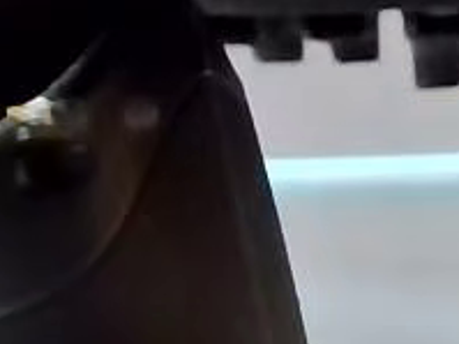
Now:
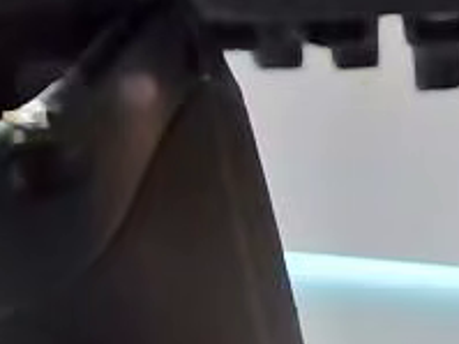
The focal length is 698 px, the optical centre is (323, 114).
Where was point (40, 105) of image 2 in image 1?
on the gripper
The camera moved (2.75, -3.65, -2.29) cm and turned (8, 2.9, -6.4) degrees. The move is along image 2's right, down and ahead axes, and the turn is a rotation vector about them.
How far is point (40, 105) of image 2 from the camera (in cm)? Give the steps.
Match in image 1: it moves with the camera, so can't triangulate
Depth by eye ≈ 6.2 cm
